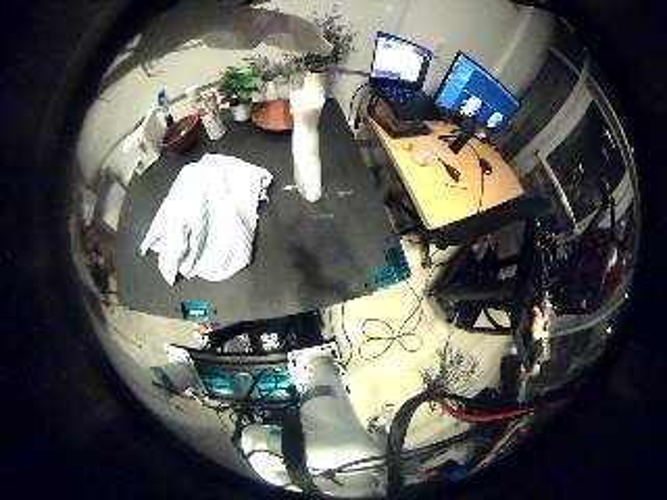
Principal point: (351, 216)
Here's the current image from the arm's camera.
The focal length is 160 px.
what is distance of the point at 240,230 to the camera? 30.9cm
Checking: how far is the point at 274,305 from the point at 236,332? 59.3cm
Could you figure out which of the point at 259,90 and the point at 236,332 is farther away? The point at 236,332
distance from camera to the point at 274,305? 28.8cm
